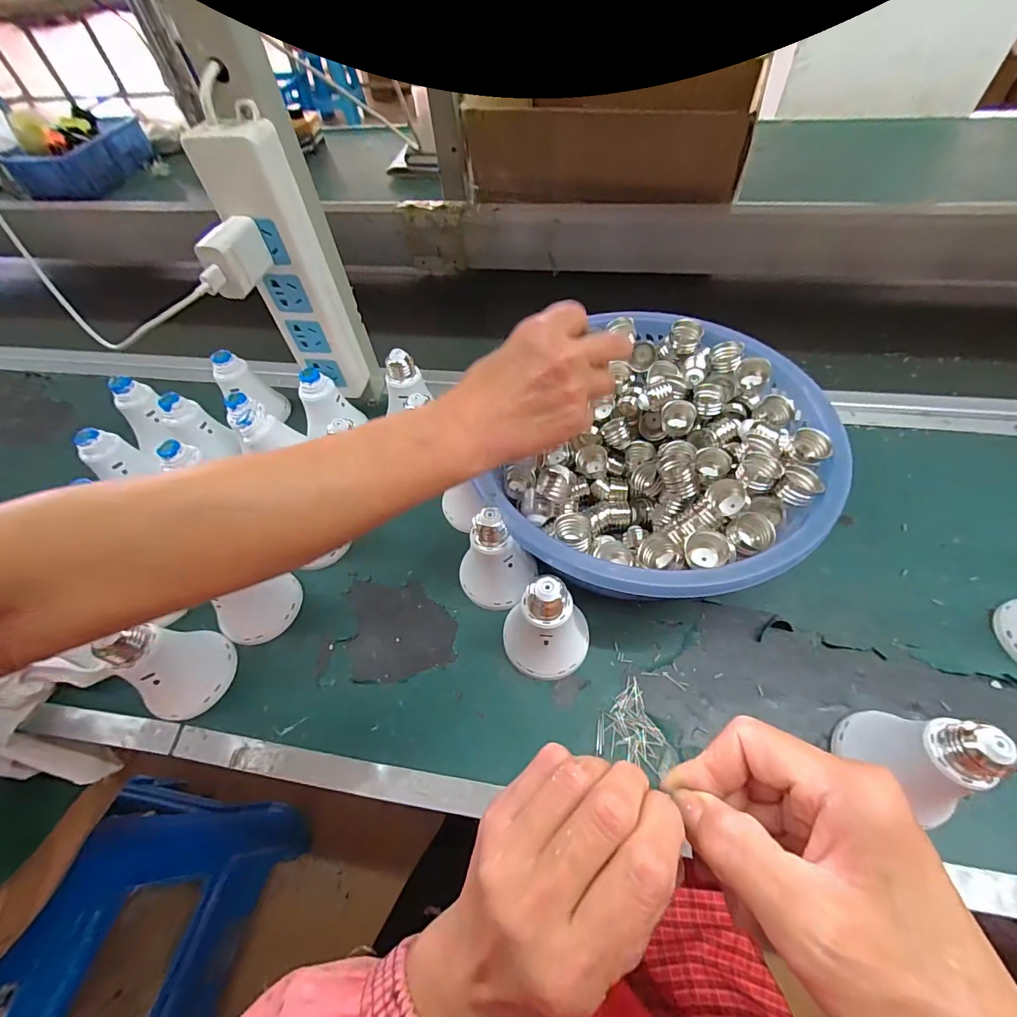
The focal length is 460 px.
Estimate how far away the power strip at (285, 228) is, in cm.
39.7
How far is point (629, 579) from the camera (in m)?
0.331
